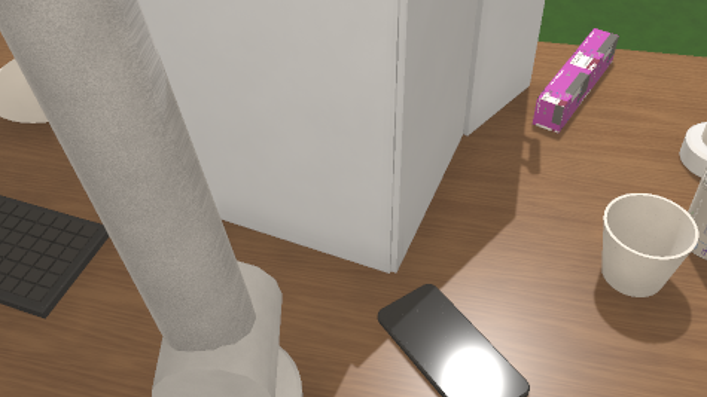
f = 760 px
Prompt: The phone near [453, 356] to the box near [575, 81], how far?
Response: 441 mm

Prompt: ok so the phone near [453, 356] and the box near [575, 81], which one is further away from the camera in this shot
Response: The box

Prompt: The cup near [646, 235]: less than 1000 mm from camera?
Response: Yes

